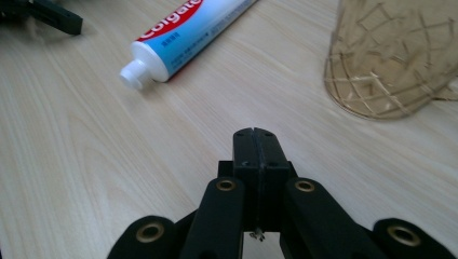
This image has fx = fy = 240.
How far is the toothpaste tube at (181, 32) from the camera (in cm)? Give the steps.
Physical size ≈ 3.7 cm
Opposite edges: (167, 16), (198, 51)
Apparent size = √((198 - 167)² + (51 - 16)²) = 47 px
Distance from the camera = focal length × physical size / apparent size = 240 × 3.7 / 47 = 18.9 cm
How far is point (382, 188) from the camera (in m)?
0.135
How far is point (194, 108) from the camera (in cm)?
18.3
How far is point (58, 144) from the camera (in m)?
0.183
